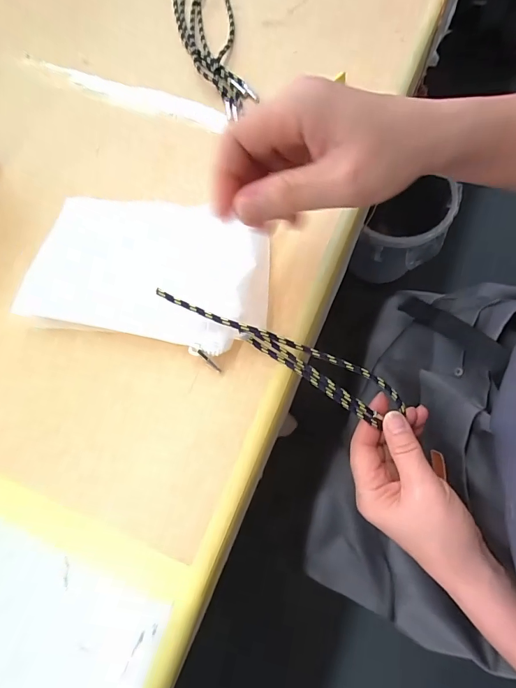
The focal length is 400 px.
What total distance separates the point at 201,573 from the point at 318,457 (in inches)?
8.93

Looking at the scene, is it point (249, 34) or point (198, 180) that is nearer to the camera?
point (198, 180)

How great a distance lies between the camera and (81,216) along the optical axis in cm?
34.4

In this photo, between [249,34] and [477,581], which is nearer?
[477,581]

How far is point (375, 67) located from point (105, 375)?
15.77 inches

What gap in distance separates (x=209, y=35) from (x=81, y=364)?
38.3 centimetres

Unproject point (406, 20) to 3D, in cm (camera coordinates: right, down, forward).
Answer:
(15.9, -34.5, 41.5)

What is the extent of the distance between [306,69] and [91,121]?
23.4 centimetres

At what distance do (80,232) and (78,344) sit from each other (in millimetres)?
92

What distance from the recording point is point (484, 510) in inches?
12.46

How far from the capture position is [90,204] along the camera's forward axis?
35.3cm

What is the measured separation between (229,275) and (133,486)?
0.170 metres

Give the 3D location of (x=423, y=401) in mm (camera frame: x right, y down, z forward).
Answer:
(161, 55, 377)

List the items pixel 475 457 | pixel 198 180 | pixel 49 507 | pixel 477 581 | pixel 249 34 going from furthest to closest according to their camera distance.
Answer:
1. pixel 249 34
2. pixel 198 180
3. pixel 475 457
4. pixel 49 507
5. pixel 477 581

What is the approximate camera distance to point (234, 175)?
8.81 inches

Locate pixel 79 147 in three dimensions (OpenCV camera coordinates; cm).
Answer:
(-18.2, -20.2, 41.9)

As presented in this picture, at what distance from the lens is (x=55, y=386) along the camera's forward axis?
32.8 centimetres

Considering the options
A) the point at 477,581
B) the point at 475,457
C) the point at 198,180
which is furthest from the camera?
the point at 198,180

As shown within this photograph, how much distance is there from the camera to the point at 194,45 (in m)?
0.434

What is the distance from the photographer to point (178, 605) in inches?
10.52

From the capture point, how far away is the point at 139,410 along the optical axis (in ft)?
1.019

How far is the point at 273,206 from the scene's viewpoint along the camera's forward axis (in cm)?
22.2

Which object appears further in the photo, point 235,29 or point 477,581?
point 235,29
